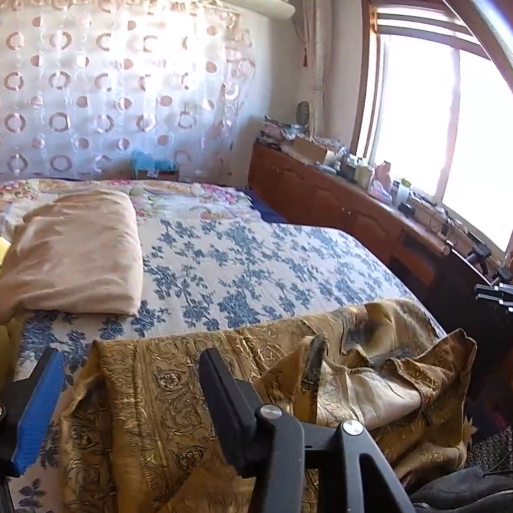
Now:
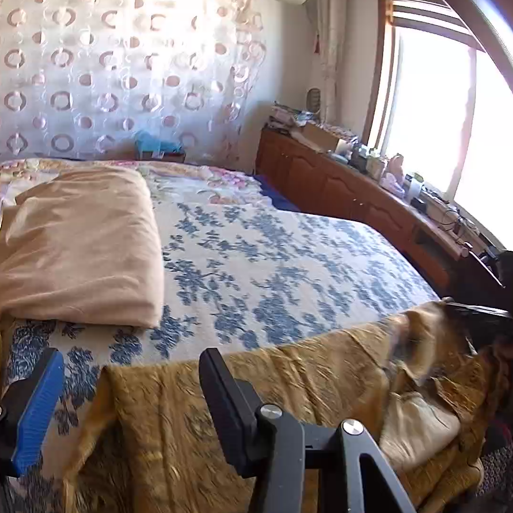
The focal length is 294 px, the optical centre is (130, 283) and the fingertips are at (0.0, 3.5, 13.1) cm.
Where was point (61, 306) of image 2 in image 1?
[62, 299]
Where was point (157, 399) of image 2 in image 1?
[132, 361]
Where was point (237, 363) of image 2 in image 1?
[196, 339]
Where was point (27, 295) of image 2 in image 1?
[35, 291]
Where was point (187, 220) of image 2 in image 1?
[167, 233]
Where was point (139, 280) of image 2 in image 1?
[123, 279]
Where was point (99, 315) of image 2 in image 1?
[91, 305]
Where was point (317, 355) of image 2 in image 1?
[267, 334]
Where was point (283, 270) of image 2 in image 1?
[249, 272]
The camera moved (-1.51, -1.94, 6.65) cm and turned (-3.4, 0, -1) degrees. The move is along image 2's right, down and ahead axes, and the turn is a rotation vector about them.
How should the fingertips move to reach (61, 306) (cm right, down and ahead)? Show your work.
Same point in image 1: (62, 299)
Lens distortion: small
Without the rotation = (62, 299) rotated by (3.4, 0, 1) degrees = (62, 280)
Shift in y = 280 - 306 = -26 px
Pixels from centre = 280 - 283 = -3 px
Depth = (focal length * move down - pixels from centre * move ahead) / shift = (294 * (-1.94) - (-3) * 6.65) / (-26) = (-570.36 - (-19.95)) / (-26) = -550.41 / (-26) = 21.2 cm
Right of the camera = (x - centre x) * depth / focal length = (61 - 130) * 21.2 / 294 = -5.0 cm
Down from the camera = (y - centre y) * depth / focal length = (306 - 283) * 21.2 / 294 = 1.7 cm
Offset = (right, down, depth) - fingertips = (-5.0, 1.7, 21.2) - (0.0, 3.5, 13.1) = (-5.0, -1.8, 8.1) cm
Between the fingers? no
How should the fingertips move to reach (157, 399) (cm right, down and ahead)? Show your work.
Same point in image 1: (132, 361)
Lens distortion: too large to triangulate
Estimated depth ≈ 15.7 cm
Right of the camera ≈ 1.5 cm
Down from the camera ≈ 6.6 cm
Offset = (right, down, depth) - fingertips = (1.5, 6.6, 15.7) - (0.0, 3.5, 13.1) = (1.5, 3.1, 2.6) cm
Between the fingers? no
